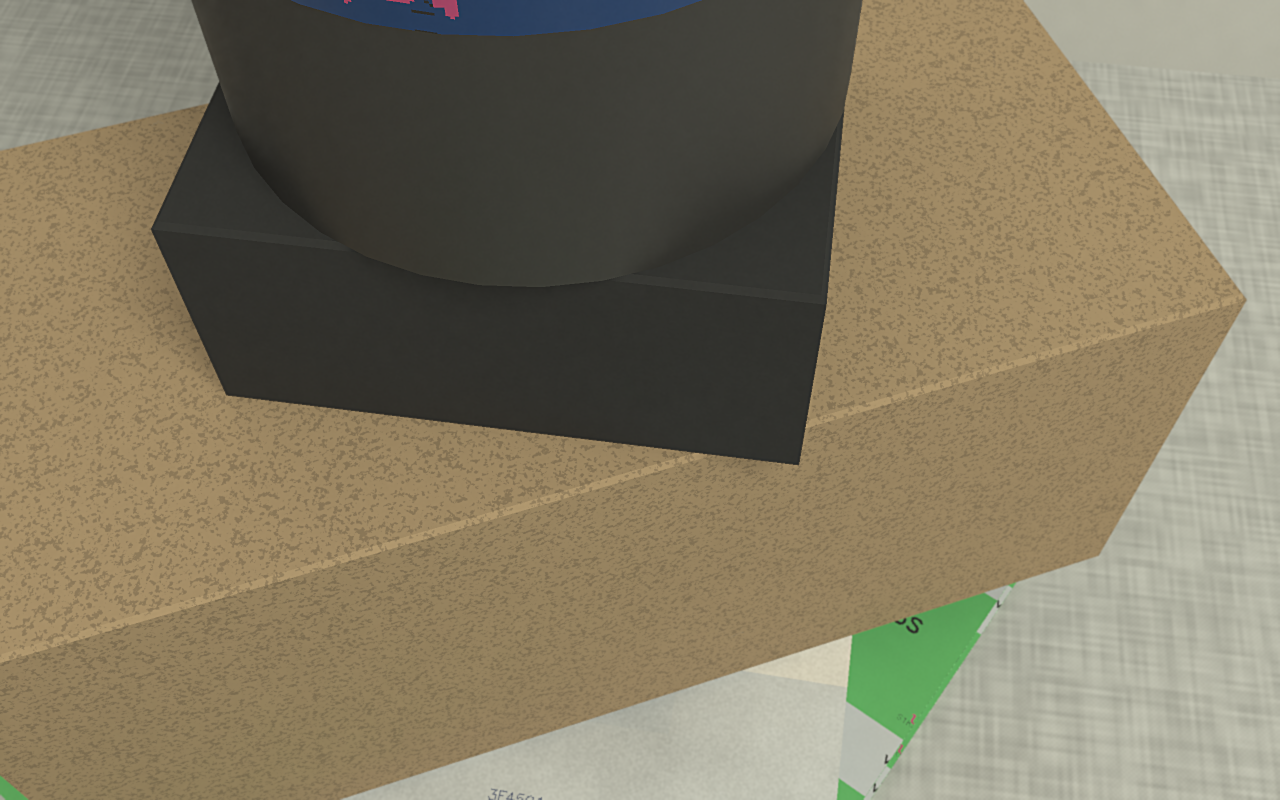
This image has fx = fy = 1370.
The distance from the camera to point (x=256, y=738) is 0.230 m.
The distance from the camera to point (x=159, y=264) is 0.224 m.
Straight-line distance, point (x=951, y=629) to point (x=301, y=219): 0.181 m.
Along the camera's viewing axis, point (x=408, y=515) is 0.197 m out.
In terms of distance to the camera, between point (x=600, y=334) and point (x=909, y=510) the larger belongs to point (x=909, y=510).
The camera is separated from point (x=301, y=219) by 0.177 m.
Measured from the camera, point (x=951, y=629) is 0.298 m away.
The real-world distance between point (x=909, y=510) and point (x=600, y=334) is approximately 0.086 m.
